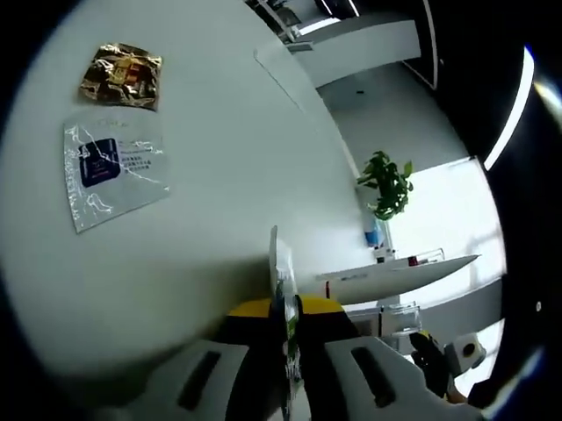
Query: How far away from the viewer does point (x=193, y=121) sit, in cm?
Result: 11.8
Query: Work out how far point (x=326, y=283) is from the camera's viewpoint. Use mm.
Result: 175
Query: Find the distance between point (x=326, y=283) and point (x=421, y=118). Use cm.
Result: 326.1
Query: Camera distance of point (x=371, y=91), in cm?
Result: 259.4
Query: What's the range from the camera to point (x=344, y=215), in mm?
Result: 482
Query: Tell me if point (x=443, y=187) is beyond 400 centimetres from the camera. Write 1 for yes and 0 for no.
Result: 0
